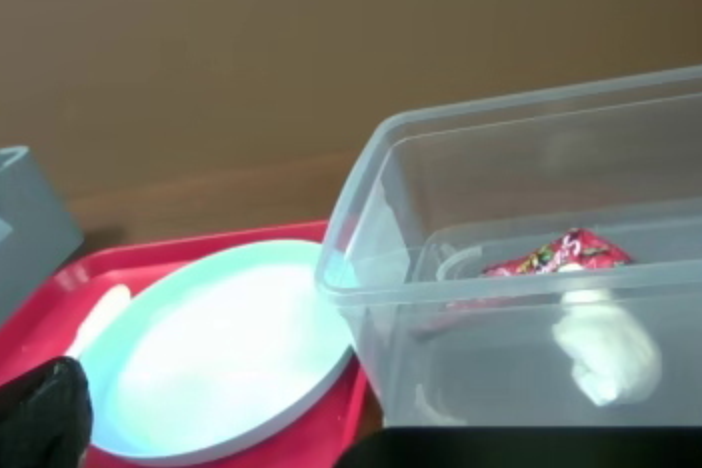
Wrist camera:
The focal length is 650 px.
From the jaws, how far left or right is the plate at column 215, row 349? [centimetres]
11.7 cm to the left
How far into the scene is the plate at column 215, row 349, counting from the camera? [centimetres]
40.4 cm
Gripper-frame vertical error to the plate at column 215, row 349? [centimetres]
20.7 cm down
